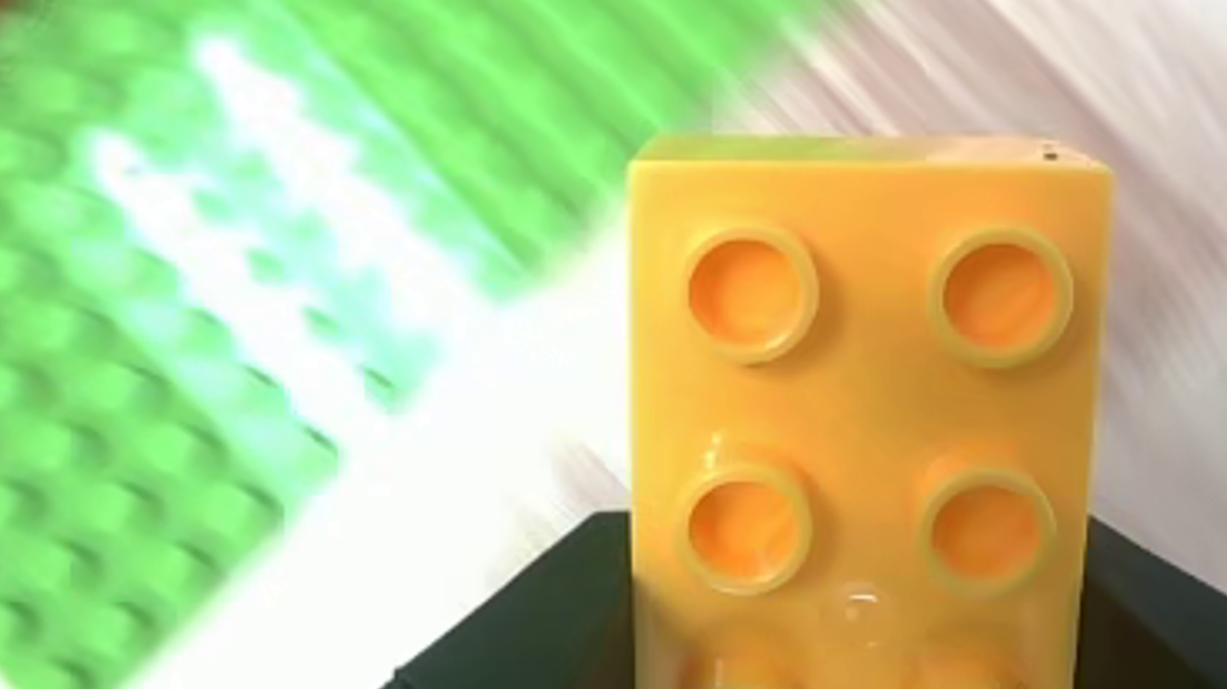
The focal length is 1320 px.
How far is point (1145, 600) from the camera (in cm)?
8.8
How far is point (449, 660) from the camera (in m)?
0.08
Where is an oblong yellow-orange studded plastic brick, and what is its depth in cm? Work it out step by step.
Position in the image: (864, 533)
Opposite edges: (633, 568), (1081, 568)
Apparent size = 1081 - 633 = 448 px
Real size ~ 3.2 cm
Distance from the camera = focal length * real size / apparent size = 1320 * 3.2 / 448 = 9.4 cm
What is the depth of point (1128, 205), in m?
0.26
